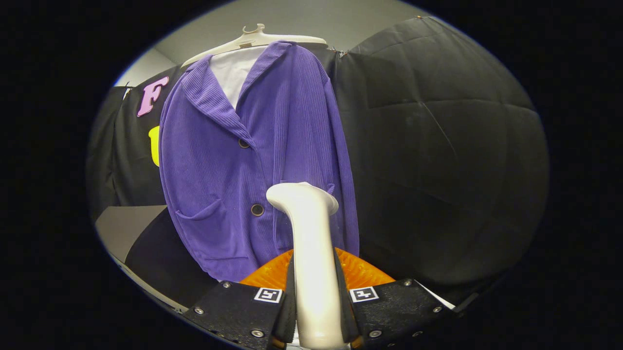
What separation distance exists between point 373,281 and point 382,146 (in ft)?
2.299

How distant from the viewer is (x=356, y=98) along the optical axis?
0.756 metres

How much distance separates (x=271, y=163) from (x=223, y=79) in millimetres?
224

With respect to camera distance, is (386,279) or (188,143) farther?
(188,143)

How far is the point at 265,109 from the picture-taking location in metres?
0.230

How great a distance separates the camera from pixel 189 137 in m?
0.211

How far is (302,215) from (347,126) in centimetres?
88.4

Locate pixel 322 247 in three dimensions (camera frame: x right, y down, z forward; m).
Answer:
(0.006, 0.059, 0.114)

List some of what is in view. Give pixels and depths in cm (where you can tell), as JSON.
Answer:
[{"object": "cream plastic hanger", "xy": [253, 41]}, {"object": "white garment", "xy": [234, 72], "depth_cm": 20.7}, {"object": "black cloth wall", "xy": [437, 146], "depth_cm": 40.7}]

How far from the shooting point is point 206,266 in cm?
25.3

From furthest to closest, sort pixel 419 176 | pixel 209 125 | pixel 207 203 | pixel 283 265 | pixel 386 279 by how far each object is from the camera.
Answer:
pixel 419 176 → pixel 207 203 → pixel 209 125 → pixel 283 265 → pixel 386 279

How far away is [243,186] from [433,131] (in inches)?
23.00

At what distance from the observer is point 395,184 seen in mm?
631

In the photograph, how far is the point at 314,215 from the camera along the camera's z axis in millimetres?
142

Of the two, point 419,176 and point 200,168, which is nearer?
point 200,168

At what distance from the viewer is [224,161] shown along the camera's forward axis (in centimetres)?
23.4

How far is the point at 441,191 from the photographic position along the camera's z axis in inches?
16.57

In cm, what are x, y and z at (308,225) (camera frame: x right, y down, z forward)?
(-0.5, 4.3, 13.2)
